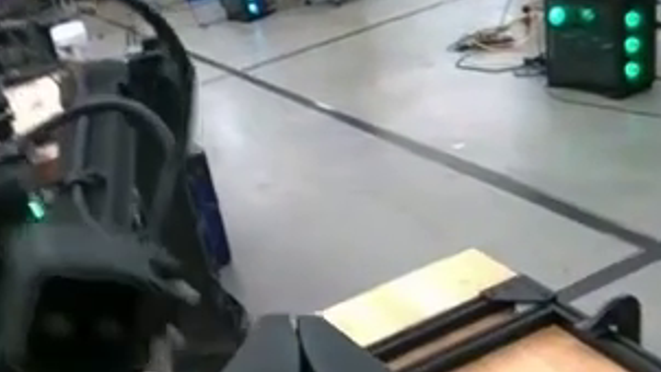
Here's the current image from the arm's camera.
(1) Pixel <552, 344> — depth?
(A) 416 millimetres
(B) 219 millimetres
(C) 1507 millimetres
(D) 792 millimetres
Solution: D
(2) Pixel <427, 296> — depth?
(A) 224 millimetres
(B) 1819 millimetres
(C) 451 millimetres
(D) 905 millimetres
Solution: D
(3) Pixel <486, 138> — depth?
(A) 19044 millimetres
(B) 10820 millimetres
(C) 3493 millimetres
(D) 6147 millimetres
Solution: C
